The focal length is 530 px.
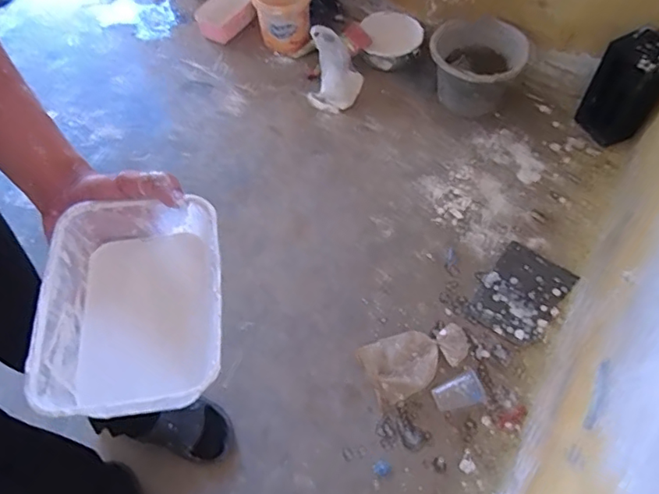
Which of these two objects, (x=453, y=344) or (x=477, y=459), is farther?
(x=453, y=344)

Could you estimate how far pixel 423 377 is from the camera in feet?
3.57

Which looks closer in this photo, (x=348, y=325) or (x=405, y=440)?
(x=405, y=440)

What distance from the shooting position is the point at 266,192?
4.508ft

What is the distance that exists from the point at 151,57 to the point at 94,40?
0.693 ft

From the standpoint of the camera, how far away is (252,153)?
4.740ft

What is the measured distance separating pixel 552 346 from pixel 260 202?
2.518ft

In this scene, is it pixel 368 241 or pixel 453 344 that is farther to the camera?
pixel 368 241

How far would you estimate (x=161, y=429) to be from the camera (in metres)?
1.00

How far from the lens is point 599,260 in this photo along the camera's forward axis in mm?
1221

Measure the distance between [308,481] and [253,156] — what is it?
83.2 centimetres

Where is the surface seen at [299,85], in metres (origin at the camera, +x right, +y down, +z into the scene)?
(-0.087, -0.475, 1.551)

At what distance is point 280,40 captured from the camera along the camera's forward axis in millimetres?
1581

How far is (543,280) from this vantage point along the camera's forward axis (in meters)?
1.22

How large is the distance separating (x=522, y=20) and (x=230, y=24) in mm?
862

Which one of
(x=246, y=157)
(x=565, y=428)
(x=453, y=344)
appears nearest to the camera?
(x=565, y=428)

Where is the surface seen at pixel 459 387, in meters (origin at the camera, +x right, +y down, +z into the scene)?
(0.261, 0.282, 1.058)

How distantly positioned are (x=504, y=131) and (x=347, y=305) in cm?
68.6

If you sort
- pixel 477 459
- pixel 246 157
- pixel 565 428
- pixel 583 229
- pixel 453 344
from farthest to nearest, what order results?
pixel 246 157 > pixel 583 229 > pixel 453 344 > pixel 477 459 > pixel 565 428

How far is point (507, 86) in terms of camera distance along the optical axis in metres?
1.50

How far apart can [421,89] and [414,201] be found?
415 millimetres

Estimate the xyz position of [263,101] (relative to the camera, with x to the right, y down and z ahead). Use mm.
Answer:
(-187, -415, 1509)

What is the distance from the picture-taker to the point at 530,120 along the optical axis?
1475 mm
